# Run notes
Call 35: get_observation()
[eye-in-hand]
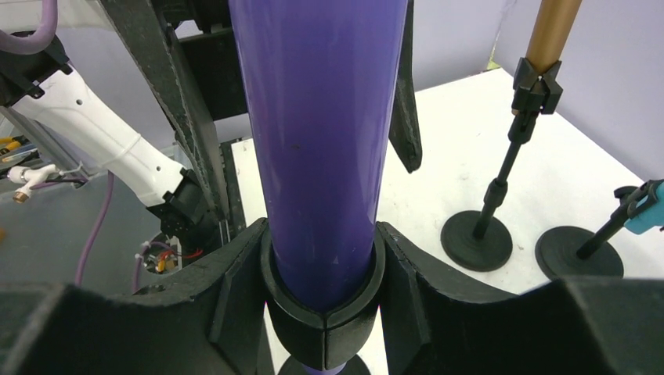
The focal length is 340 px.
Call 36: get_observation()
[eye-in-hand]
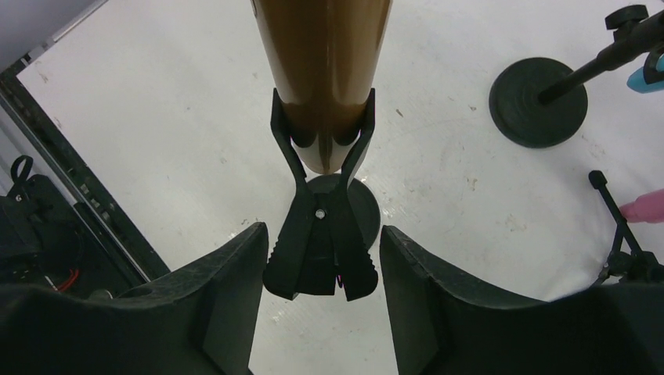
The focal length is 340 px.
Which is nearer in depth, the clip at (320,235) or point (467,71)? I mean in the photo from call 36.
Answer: clip at (320,235)
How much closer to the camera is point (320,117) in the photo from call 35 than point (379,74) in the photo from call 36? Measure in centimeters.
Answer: 37.5
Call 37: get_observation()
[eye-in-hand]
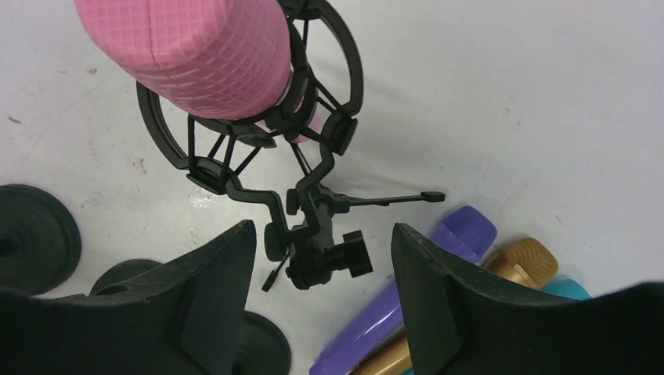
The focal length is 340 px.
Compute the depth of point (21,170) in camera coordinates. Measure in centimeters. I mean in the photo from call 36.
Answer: 44.4
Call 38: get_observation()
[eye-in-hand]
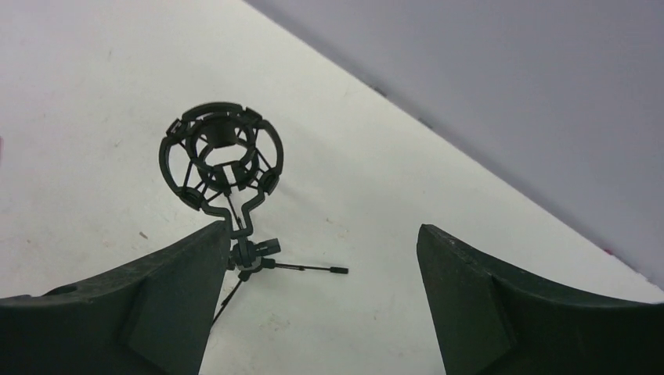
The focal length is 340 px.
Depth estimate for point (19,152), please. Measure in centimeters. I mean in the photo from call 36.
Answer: 45.1
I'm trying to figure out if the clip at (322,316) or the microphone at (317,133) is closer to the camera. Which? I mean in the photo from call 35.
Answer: microphone
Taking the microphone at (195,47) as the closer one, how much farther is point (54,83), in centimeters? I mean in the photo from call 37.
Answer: 24.7
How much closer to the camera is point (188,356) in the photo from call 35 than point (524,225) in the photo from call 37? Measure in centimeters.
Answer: 27.8
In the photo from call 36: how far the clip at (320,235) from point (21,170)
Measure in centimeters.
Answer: 51.6
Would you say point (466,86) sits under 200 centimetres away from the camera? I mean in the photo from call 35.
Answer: yes
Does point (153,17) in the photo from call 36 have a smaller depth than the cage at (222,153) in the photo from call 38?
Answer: no
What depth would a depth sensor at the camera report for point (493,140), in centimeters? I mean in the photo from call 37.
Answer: 32.5
